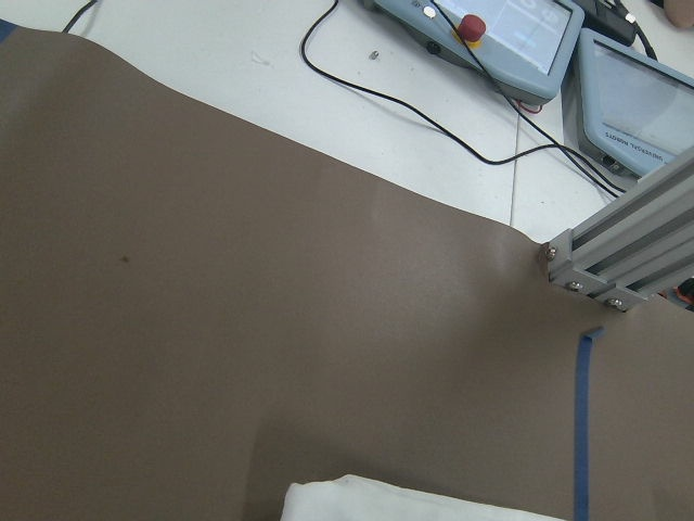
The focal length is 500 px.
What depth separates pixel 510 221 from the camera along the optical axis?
0.504 metres

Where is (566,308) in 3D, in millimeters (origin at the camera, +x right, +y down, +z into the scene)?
(147, 30, 340)

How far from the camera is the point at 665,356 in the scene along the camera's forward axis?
350mm

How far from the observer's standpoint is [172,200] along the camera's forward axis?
0.920ft

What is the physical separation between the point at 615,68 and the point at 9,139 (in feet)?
2.208

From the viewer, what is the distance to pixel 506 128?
566 mm

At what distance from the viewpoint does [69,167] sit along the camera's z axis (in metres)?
0.269

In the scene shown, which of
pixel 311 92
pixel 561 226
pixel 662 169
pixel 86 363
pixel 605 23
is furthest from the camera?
pixel 605 23

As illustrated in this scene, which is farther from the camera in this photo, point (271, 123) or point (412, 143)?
point (412, 143)

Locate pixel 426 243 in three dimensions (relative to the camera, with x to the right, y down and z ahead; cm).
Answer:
(5.1, -1.3, 32.6)

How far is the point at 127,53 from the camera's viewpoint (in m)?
0.438

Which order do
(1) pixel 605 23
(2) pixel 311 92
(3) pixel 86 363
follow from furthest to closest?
(1) pixel 605 23 > (2) pixel 311 92 > (3) pixel 86 363

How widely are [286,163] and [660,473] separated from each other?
299 millimetres

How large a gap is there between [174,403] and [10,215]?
124mm

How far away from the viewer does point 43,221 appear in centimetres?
25.1

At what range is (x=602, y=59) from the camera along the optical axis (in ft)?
2.123

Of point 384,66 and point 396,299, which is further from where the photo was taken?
point 384,66

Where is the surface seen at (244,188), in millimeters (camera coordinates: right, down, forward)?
(-61, -45, 300)

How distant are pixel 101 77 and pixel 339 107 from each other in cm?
24.3

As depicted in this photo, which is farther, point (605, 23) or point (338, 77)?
point (605, 23)

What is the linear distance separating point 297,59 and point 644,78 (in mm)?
470

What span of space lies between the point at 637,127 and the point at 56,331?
640 millimetres

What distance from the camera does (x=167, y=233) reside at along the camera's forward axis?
10.65 inches
